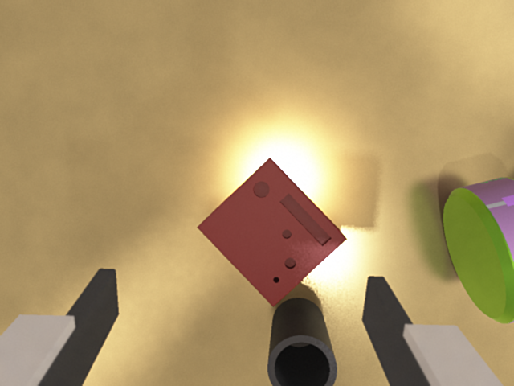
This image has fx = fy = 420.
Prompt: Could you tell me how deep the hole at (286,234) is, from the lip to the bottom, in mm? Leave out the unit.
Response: 4

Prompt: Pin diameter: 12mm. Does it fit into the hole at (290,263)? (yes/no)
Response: No.

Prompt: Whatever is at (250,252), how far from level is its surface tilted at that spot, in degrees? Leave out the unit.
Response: 0

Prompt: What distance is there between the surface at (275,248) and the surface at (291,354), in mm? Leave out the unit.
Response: 80

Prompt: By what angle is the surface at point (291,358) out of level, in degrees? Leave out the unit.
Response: 89

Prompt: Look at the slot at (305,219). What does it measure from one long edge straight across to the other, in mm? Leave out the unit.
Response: 8

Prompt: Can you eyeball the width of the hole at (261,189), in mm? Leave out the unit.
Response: 11

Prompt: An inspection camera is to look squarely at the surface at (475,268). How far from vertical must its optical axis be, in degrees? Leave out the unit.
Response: 90

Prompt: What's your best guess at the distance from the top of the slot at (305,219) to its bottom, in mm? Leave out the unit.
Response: 4

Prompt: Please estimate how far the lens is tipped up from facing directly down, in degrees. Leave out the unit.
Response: 6

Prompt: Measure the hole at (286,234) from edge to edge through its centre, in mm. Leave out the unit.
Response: 6

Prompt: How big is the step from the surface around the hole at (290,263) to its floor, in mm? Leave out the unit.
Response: 5

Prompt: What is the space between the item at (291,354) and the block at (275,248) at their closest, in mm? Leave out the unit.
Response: 9

